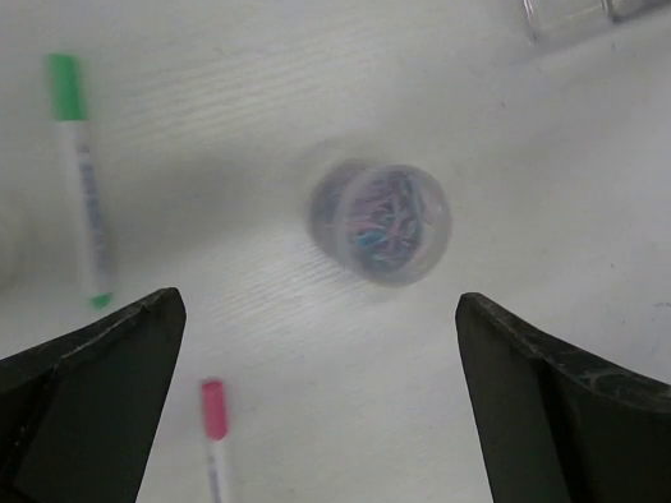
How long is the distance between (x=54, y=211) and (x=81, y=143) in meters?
0.035

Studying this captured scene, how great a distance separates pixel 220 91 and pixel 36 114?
0.085 metres

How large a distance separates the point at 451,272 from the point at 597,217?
0.103 m

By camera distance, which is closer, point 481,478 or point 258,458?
point 258,458

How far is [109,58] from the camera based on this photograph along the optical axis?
0.765ft

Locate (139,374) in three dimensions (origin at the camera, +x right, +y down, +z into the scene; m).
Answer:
(-0.047, 0.029, 0.120)

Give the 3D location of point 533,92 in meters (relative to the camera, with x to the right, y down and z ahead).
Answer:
(0.114, -0.092, 0.286)

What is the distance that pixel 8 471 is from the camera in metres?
0.073

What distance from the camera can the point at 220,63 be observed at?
245 millimetres

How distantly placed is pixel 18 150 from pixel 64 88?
0.036 m

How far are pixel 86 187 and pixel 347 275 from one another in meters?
0.141

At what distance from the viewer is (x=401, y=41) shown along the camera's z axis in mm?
263

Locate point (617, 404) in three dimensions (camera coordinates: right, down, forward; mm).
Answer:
(38, 20, 67)

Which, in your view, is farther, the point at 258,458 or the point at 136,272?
the point at 258,458

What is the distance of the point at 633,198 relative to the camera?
0.317m

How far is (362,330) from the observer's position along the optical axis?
0.960 feet

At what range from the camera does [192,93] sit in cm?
24.5

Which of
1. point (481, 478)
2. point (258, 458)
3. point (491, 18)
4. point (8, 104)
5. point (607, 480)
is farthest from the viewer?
point (481, 478)

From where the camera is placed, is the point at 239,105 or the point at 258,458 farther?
the point at 258,458

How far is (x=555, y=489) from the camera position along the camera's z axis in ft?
0.272

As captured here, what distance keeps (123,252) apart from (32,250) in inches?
1.65

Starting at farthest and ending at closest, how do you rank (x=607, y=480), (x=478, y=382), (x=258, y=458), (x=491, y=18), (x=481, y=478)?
(x=481, y=478), (x=258, y=458), (x=491, y=18), (x=478, y=382), (x=607, y=480)

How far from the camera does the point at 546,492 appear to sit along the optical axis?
87 mm
